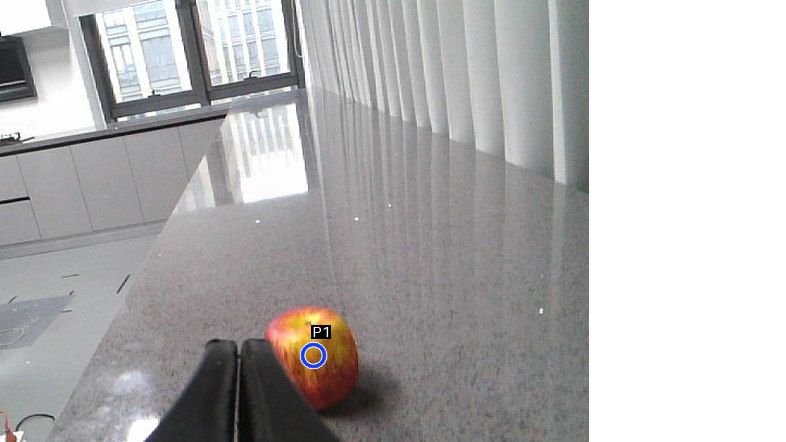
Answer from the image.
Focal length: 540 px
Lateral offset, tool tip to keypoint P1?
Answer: 57 mm right.
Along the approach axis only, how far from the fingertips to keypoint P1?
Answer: 232 mm.
